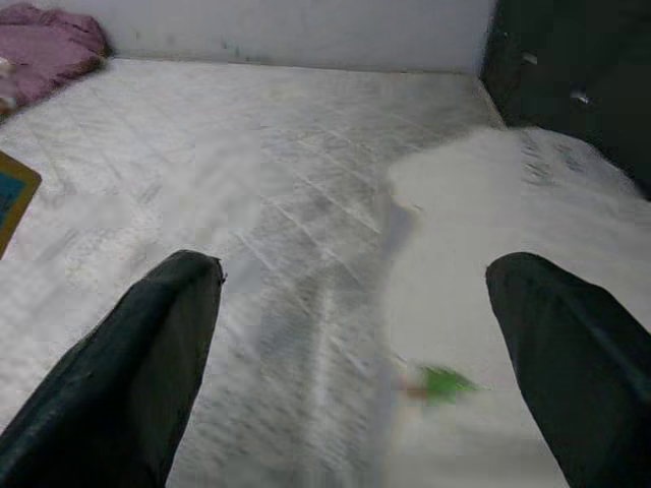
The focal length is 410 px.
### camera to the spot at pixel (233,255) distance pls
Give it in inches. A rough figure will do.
Approximately 25 in.

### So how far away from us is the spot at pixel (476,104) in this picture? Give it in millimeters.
Approximately 1112 mm.

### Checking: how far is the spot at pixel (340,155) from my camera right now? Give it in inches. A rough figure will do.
Approximately 35 in.

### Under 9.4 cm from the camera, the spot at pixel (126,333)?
Yes.

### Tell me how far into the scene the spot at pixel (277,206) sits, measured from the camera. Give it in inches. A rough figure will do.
Approximately 29 in.

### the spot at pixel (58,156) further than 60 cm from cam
Yes.

